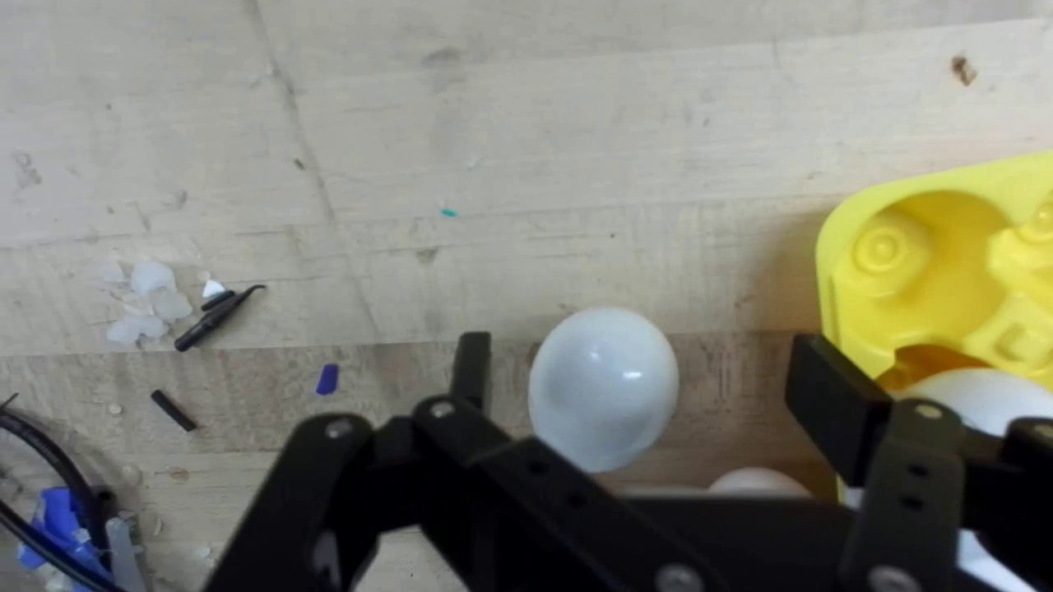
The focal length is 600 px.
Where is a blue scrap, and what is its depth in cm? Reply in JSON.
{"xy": [328, 379], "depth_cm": 22.7}
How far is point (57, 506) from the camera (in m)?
0.250
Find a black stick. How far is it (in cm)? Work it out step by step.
Position in the image: (173, 410)
Endpoints: (154, 391), (193, 430)
Size in the image = √((193 − 154)² + (430 − 391)²) = 55 px
Actual size ≈ 2.1 cm
Distance from the camera = focal length × actual size / size in the image = 600 × 2.1 / 55 = 22.9 cm
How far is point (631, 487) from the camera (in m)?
0.233
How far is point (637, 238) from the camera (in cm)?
19.8
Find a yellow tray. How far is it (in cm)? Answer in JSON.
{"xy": [921, 239], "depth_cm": 18.5}
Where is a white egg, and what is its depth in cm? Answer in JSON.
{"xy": [605, 386], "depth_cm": 17.3}
